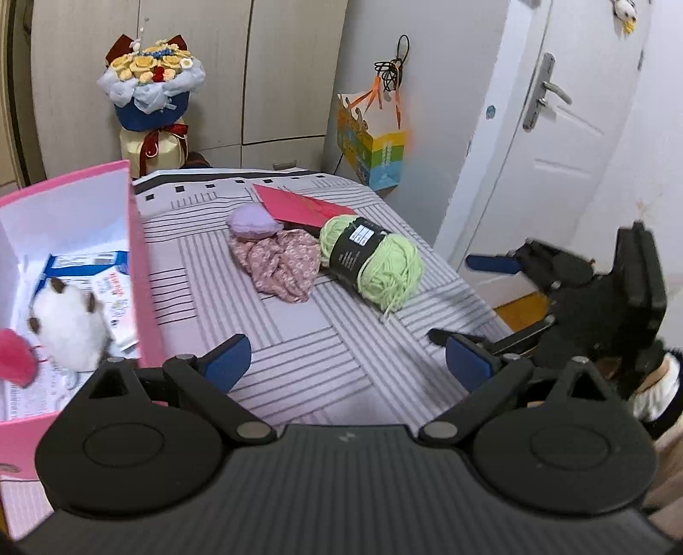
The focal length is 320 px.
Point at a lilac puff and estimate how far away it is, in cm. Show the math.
Pixel: (252, 221)
Edge pixels: (229, 231), (270, 215)
Size in the image = sqrt((270 - 229)**2 + (231 - 215)**2) = 44 px
Actual size ~ 4.8 cm
Depth = focal length * actual size / size in the image = 320 * 4.8 / 44 = 34.9 cm
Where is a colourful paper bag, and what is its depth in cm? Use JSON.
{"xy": [374, 150], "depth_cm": 77.7}
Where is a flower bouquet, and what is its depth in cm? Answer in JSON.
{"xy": [150, 92], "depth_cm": 51.5}
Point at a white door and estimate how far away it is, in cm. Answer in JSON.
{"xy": [551, 141], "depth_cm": 75.3}
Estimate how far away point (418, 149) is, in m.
0.801
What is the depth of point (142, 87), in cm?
50.3
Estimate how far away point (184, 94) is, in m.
0.618
